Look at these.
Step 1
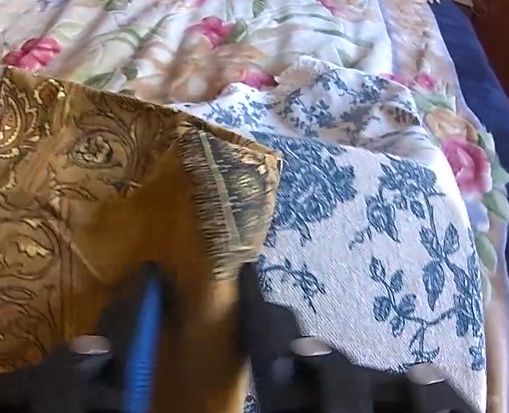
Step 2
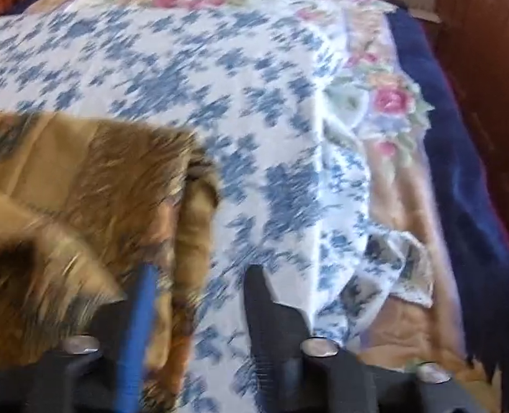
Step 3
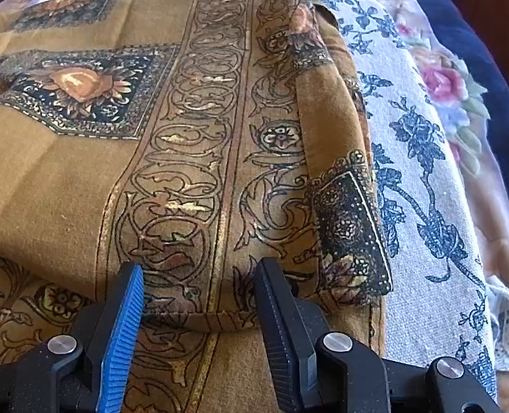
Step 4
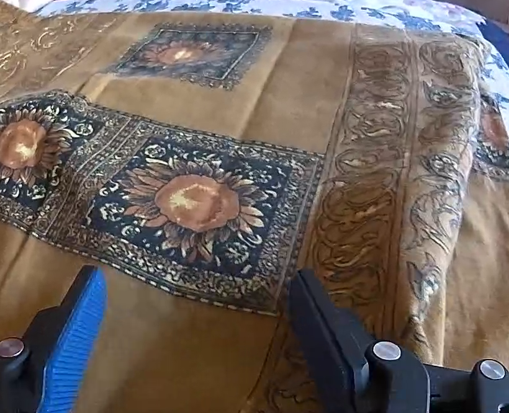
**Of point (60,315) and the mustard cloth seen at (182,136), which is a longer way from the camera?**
The mustard cloth seen at (182,136)

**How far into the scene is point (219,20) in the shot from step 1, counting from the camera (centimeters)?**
Approximately 70.5 cm

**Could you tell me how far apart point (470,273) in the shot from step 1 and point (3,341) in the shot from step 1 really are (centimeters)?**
Approximately 17.5 cm

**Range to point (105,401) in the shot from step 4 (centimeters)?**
Approximately 10.1 cm

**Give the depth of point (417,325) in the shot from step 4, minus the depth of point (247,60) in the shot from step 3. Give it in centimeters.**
-9.1 cm

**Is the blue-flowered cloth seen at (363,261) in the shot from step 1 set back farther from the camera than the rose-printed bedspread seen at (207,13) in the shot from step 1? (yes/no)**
No

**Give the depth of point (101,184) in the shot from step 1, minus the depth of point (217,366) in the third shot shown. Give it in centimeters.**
2.4 cm

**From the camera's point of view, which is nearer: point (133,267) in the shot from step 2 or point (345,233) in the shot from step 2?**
Point (133,267) in the shot from step 2

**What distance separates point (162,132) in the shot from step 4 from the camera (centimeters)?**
Approximately 19.0 cm

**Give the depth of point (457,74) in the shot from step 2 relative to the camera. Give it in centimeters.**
Approximately 164.6 cm

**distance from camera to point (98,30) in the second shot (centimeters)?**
Approximately 42.8 cm

